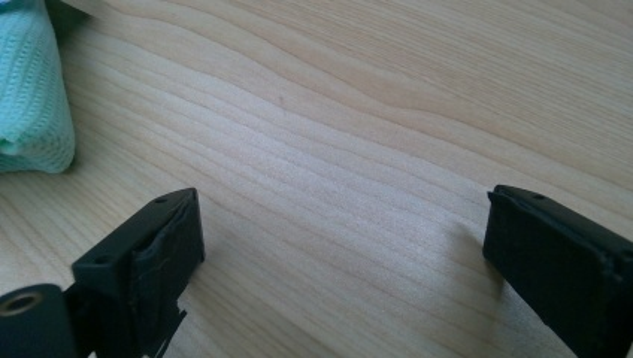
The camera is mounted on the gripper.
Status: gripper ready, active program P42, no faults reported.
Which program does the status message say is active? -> Program P42
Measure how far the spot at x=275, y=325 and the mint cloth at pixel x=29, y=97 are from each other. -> It comes to 4.1 inches.
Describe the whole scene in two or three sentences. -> Two black gripper fingers reach in from the lower left and lower right, held apart over a light surface with wood grain. A mint-green item with a knitted or mesh-like texture is partly visible at the upper left. The area between the fingers is empty.
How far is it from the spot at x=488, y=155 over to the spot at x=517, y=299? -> I get 1.9 inches.
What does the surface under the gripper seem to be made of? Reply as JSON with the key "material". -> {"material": "wood or wood-effect laminate"}
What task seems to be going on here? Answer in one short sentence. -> An open gripper is over a tabletop, perhaps about to pick something up, but the exact task isn't clear.
